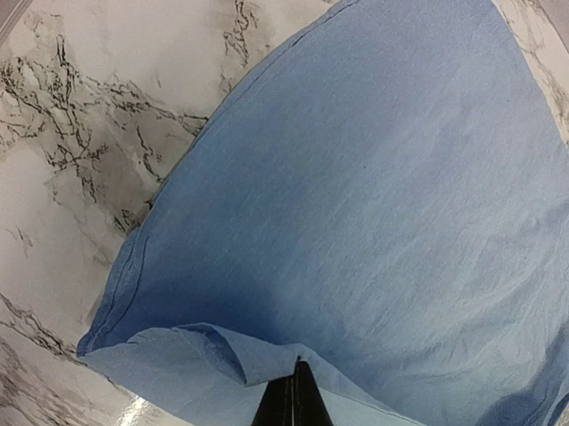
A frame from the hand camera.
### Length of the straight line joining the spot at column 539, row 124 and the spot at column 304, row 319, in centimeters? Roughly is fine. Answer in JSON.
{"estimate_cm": 25}

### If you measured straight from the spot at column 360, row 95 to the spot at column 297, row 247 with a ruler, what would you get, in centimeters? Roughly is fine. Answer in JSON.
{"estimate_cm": 9}

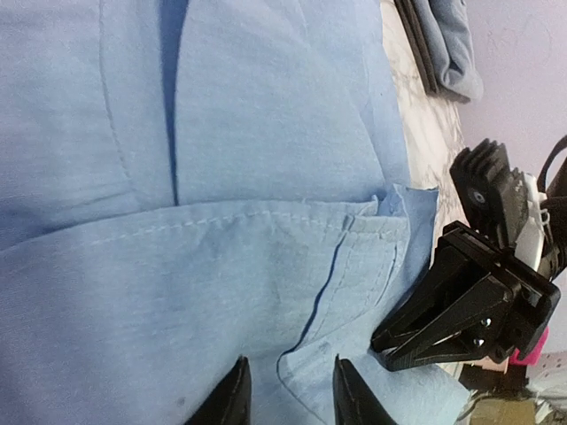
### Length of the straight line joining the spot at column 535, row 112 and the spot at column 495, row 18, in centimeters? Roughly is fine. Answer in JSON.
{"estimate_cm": 21}

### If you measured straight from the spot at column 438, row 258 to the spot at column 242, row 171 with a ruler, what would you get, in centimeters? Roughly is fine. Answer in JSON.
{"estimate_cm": 15}

